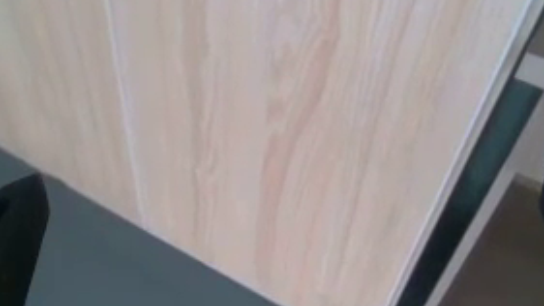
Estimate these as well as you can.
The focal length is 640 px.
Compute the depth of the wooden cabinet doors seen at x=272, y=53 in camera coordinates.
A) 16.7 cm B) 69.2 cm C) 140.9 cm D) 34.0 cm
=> B)
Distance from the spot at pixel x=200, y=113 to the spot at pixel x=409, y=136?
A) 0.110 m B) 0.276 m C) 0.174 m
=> B)
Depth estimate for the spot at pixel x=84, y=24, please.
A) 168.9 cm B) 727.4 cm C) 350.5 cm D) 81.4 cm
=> D)
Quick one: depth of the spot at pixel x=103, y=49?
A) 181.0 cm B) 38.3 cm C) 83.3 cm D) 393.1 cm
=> C)
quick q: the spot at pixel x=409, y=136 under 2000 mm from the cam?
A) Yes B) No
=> A)
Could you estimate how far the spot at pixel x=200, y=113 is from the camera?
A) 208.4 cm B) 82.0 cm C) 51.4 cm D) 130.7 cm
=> B)
